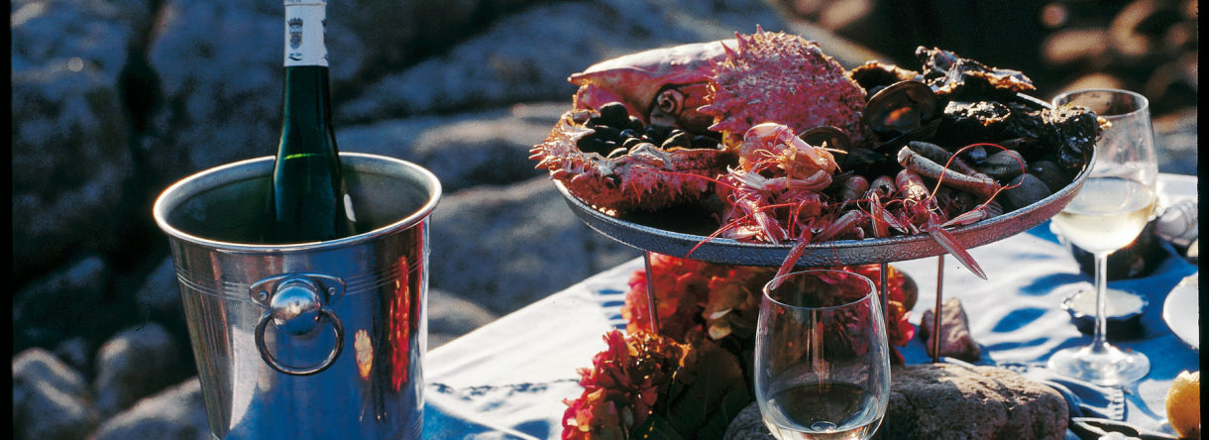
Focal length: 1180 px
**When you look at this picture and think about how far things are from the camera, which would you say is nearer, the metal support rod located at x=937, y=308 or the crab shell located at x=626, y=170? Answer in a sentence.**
Of the metal support rod located at x=937, y=308 and the crab shell located at x=626, y=170, the lower depth value goes to the crab shell.

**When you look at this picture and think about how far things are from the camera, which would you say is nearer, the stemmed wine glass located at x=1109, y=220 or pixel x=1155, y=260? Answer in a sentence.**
Of the stemmed wine glass located at x=1109, y=220 and pixel x=1155, y=260, the lower depth value goes to the stemmed wine glass located at x=1109, y=220.

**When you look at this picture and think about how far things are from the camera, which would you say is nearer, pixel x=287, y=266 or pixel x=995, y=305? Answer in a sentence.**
Of pixel x=287, y=266 and pixel x=995, y=305, the lower depth value goes to pixel x=287, y=266.

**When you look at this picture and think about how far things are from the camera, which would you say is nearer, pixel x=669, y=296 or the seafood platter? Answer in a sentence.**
Of pixel x=669, y=296 and the seafood platter, the lower depth value goes to the seafood platter.

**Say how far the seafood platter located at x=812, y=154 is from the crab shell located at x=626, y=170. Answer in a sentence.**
The distance from the seafood platter located at x=812, y=154 to the crab shell located at x=626, y=170 is 11.7 cm.

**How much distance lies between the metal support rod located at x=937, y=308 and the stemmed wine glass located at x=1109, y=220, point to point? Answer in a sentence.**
A string stretched from the metal support rod located at x=937, y=308 to the stemmed wine glass located at x=1109, y=220 would measure 15.0 cm.

